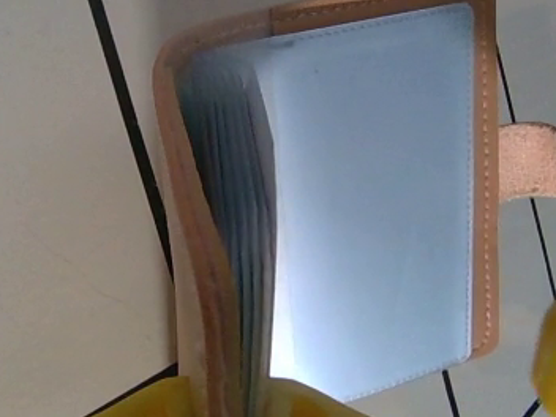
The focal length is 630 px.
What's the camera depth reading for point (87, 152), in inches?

5.5

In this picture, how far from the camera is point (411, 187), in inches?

5.9

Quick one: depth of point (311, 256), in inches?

5.8

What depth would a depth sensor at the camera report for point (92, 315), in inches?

5.5

